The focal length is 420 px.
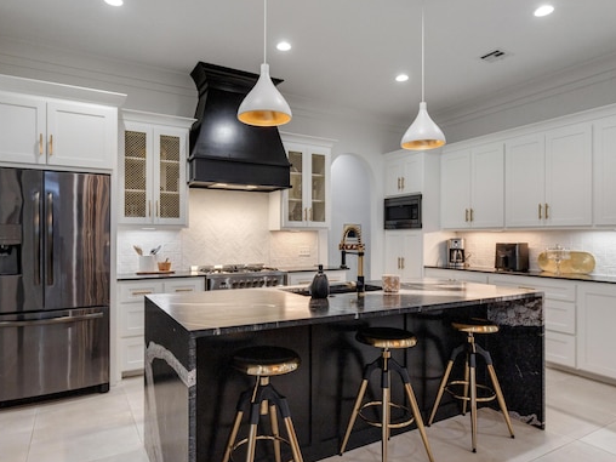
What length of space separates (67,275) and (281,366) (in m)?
2.25

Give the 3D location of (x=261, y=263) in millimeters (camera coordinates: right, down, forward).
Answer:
(-567, 391, 5048)

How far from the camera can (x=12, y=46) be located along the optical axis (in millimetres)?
3624

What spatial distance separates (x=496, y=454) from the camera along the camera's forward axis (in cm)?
260

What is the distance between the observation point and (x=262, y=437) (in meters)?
2.09

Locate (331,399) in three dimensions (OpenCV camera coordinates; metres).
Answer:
(0.14, 1.01, 2.55)

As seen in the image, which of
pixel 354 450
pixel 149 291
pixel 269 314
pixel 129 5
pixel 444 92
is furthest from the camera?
pixel 444 92

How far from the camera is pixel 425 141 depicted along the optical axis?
303cm

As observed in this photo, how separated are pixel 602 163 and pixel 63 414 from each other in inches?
197

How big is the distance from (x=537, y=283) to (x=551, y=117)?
72.9 inches

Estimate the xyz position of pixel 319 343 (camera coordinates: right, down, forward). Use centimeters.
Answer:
(7, 67, 251)

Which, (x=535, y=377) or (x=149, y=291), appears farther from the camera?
(x=149, y=291)

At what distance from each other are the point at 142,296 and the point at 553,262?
13.7ft

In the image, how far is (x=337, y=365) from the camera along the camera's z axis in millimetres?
2579

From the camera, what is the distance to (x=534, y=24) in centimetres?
349

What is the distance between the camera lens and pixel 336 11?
3.23m

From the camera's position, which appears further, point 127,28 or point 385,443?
point 127,28

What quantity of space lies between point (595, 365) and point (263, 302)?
3.25m

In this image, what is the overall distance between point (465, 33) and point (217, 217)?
3088 mm

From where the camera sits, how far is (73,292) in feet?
10.8

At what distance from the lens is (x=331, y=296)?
2.70 meters

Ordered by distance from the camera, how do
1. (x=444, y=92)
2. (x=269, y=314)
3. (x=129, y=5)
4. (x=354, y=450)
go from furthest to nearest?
(x=444, y=92) → (x=129, y=5) → (x=354, y=450) → (x=269, y=314)

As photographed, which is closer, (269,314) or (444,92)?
(269,314)
